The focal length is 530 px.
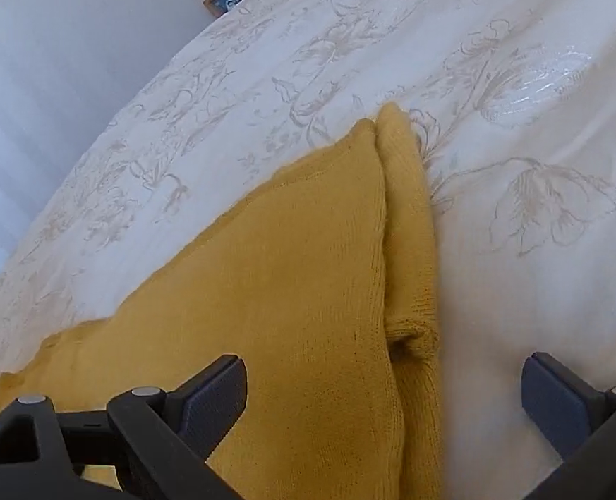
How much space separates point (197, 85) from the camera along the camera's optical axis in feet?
2.200

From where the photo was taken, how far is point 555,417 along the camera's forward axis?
9.4 centimetres

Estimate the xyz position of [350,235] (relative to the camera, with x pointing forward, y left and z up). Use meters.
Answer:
(0.207, -0.017, 0.006)

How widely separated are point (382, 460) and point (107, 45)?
1.715 metres

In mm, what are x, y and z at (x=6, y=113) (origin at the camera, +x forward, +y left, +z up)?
(1383, 936, 405)

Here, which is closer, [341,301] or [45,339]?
[341,301]

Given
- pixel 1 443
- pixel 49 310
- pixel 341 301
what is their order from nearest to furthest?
pixel 1 443, pixel 341 301, pixel 49 310

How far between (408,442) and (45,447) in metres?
0.099

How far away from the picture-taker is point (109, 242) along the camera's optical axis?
0.485m

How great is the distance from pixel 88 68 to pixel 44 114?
0.202 m

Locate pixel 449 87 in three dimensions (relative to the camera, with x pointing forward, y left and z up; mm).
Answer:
(264, -74, 87)

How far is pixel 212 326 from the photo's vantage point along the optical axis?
21.5 centimetres

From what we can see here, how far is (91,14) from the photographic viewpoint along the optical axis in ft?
4.889

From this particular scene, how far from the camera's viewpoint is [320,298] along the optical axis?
0.626 ft

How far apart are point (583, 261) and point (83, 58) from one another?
1695mm

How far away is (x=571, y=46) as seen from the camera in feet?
0.699

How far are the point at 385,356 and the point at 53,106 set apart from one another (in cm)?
161.7

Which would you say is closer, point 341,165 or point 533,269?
point 533,269

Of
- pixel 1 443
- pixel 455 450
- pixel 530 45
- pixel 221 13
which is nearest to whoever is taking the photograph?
pixel 1 443

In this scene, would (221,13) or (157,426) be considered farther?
(221,13)

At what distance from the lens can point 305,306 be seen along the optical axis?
0.636 feet

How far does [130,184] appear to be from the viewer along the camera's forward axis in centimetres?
56.3

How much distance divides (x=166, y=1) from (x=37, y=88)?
1.732 ft
